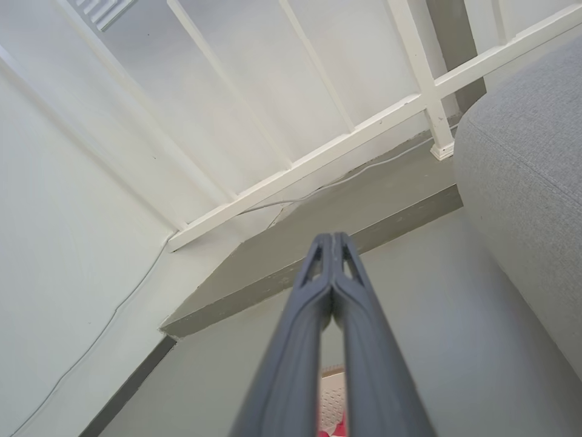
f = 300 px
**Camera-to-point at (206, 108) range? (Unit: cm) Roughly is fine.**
94 centimetres

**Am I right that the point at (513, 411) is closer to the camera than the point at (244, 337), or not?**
Yes

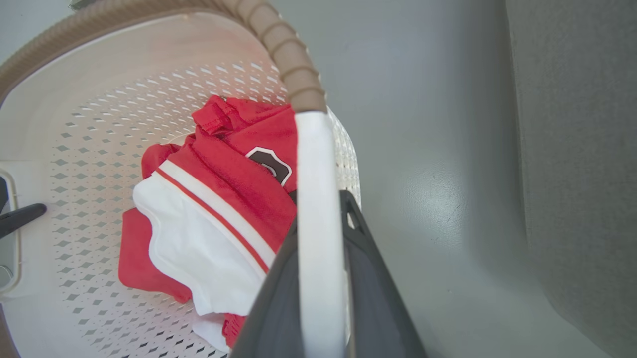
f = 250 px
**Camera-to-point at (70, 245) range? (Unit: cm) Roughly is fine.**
20 centimetres

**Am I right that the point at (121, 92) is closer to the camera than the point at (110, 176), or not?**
Yes

